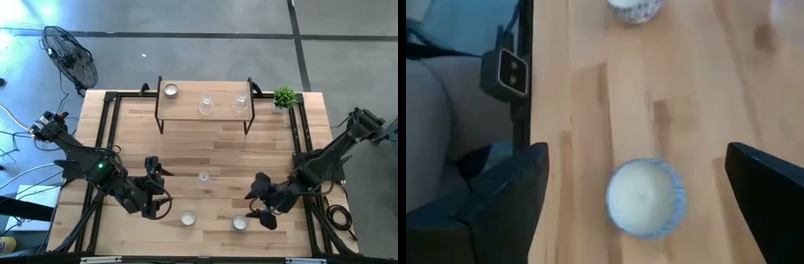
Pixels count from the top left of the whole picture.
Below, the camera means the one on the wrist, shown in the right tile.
The vertical component of the blue cup located at 644,198's offset from the gripper axis, in the wrist image, is 10.1 centimeters down.
The lateral shift required before the jaws line up with the blue cup located at 644,198 is 1.3 centimeters to the right.
The remaining forward travel before the fingers are even with the blue cup located at 644,198 is 10.5 centimeters.
